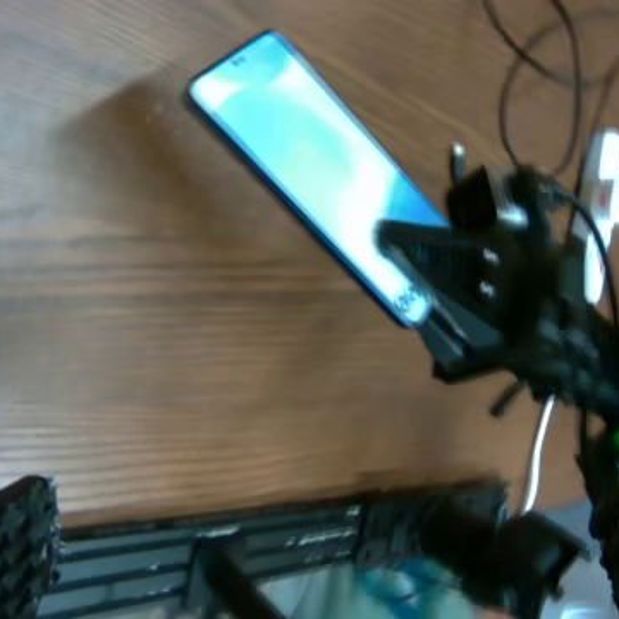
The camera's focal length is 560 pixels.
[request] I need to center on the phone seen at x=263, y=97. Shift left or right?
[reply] left
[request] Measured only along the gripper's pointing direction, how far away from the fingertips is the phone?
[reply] ~21.4 cm
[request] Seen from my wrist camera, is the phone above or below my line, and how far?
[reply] up: 4.6 cm
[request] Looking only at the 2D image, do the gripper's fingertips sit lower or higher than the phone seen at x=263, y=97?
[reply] lower
